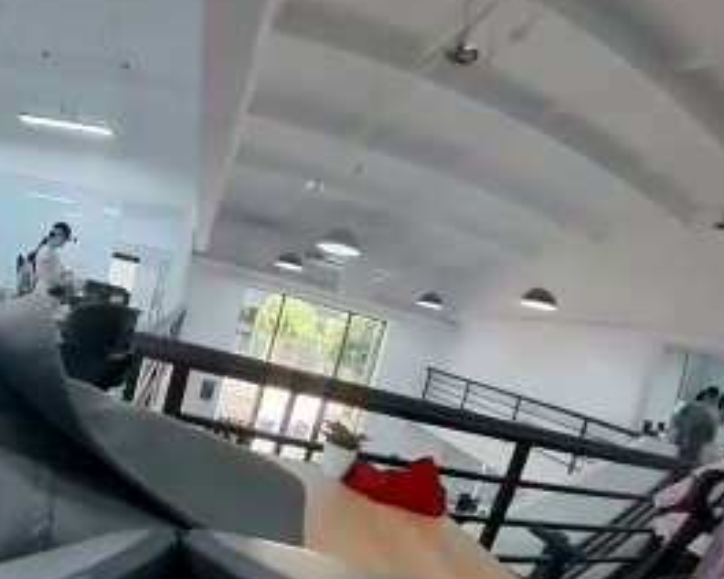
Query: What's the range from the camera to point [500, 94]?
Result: It's about 414.8 centimeters away.
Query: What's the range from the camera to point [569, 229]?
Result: It's about 656.9 centimeters away.
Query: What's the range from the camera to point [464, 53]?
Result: It's about 243.8 centimeters away.
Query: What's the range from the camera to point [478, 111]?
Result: It's about 447.4 centimeters away.
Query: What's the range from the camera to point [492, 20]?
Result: It's about 311.4 centimeters away.
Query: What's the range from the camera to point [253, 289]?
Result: It's about 653.2 centimeters away.
